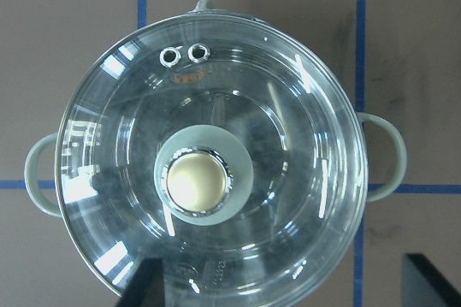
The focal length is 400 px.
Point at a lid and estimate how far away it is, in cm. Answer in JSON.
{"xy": [210, 156], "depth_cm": 24.9}
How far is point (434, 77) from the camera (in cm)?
43.0
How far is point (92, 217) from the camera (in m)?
0.327
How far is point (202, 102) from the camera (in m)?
0.382
